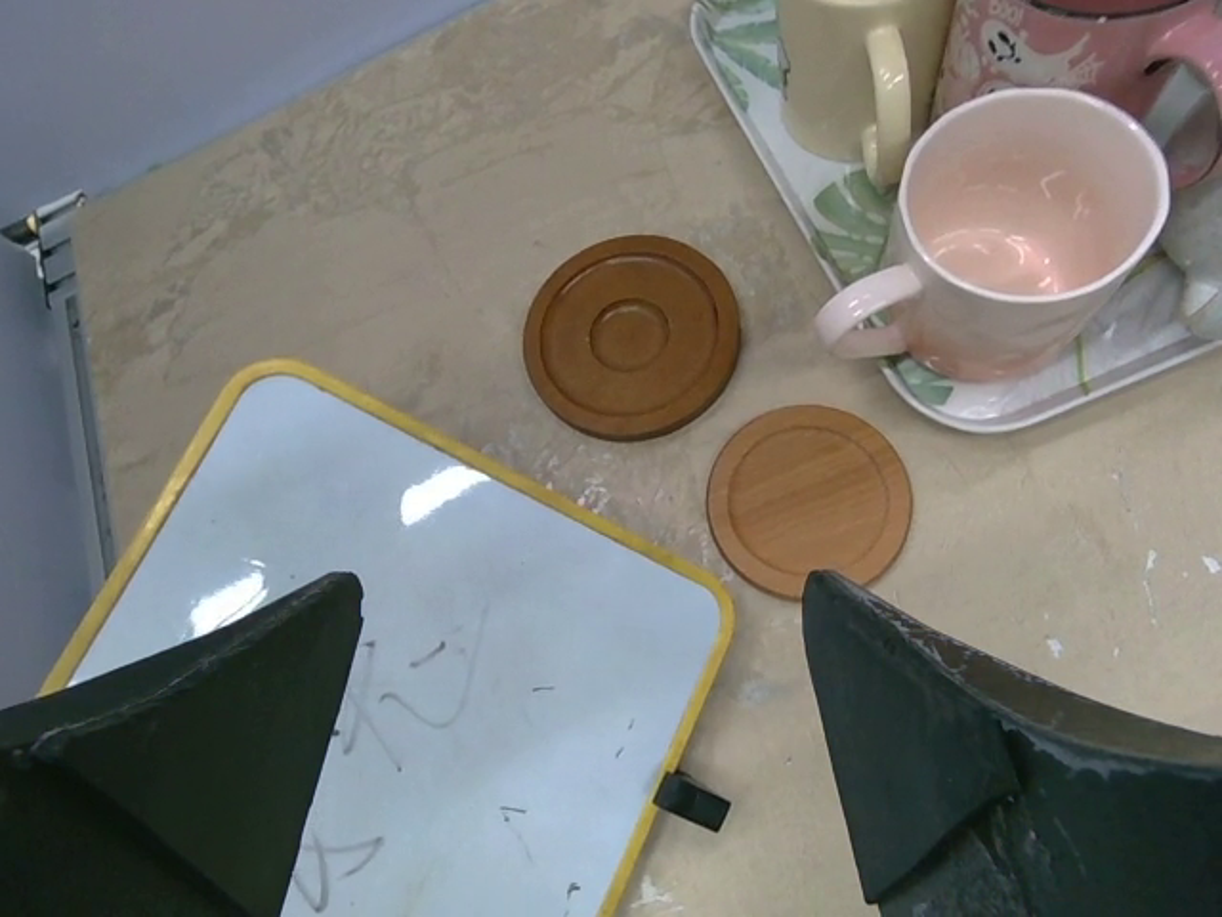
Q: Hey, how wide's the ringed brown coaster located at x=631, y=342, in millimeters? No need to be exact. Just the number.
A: 108
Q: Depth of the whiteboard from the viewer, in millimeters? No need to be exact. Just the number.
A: 279
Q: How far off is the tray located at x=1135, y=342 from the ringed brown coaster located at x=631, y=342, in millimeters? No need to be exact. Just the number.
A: 229
